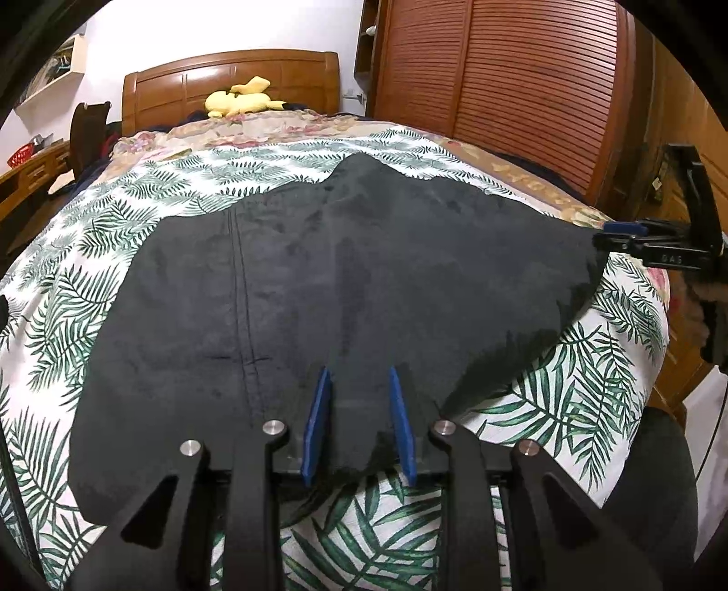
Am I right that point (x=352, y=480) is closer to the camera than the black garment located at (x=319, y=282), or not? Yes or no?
yes
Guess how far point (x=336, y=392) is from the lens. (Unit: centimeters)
Looks like 11.8 cm.
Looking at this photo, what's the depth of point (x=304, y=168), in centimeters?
About 53.4 cm.
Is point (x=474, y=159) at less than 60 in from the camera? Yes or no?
yes
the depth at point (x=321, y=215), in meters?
It's roughly 0.230 m from the lens.
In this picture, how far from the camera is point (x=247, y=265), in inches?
Maybe 7.3 in.
